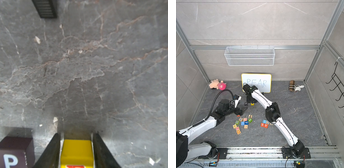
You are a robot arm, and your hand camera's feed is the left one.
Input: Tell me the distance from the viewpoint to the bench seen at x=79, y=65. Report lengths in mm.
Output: 80
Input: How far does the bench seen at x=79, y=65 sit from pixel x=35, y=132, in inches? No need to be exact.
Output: 3
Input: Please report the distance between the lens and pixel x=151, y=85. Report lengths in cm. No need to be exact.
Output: 9
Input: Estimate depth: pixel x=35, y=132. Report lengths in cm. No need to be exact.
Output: 9
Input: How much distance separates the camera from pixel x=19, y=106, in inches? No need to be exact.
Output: 3
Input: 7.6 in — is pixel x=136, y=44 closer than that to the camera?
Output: Yep
